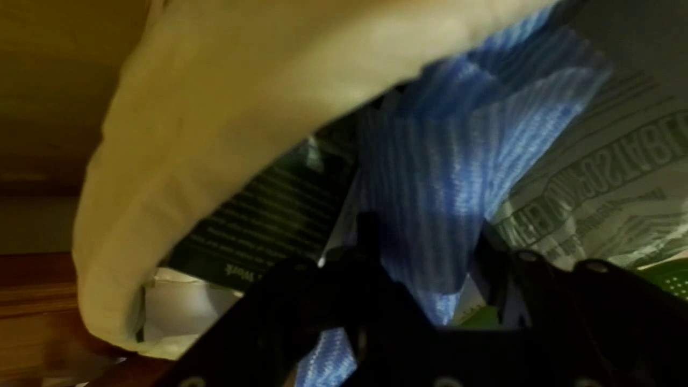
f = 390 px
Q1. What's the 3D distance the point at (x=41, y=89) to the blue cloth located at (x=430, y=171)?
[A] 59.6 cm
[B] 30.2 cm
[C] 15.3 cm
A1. [B]

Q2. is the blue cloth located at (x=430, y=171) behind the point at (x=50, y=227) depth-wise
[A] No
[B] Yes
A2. [A]

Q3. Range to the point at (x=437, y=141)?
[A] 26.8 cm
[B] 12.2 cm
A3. [B]

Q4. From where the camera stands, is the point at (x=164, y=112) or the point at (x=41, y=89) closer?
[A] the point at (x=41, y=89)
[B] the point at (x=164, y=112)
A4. [B]

